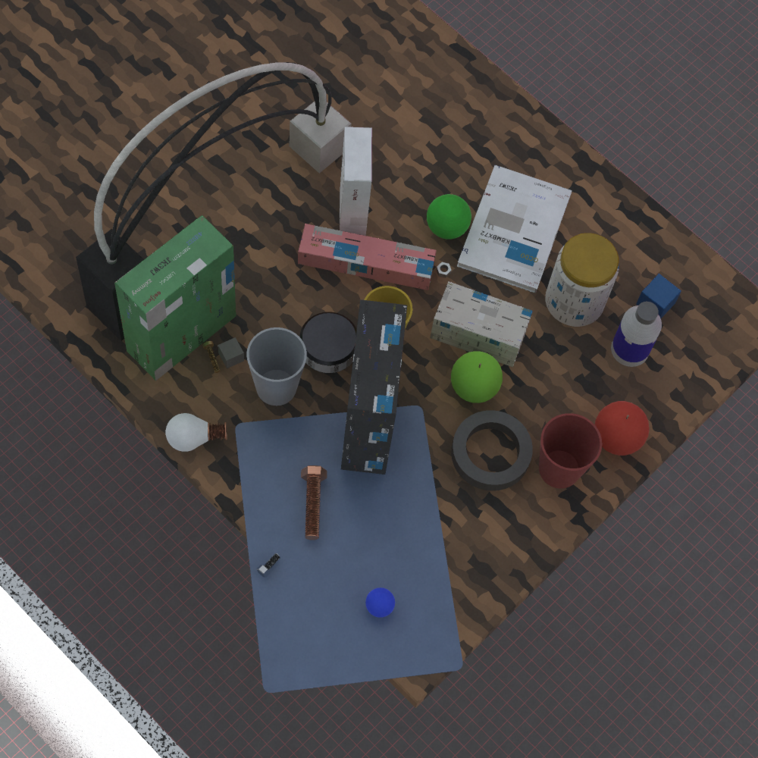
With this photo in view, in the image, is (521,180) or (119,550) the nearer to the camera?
(521,180)

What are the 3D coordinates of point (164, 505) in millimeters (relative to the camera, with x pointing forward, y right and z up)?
(3162, -404, -238)

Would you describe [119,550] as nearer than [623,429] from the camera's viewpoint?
No

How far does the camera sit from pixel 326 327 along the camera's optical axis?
2403 mm

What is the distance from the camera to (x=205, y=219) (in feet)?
7.41

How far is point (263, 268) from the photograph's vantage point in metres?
2.48

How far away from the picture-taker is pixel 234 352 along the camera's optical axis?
2386 mm

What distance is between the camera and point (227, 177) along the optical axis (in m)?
2.54

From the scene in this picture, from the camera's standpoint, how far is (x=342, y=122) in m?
2.50

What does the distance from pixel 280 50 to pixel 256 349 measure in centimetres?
56.6

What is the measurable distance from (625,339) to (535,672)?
91.0cm

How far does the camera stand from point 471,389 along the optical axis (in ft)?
7.73

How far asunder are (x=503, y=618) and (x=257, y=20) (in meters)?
1.03

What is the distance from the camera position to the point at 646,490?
3233 millimetres

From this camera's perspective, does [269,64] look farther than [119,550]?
No

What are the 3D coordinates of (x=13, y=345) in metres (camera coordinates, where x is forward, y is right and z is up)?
(3.278, -0.715, 0.066)

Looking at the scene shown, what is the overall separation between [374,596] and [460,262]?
0.54 meters
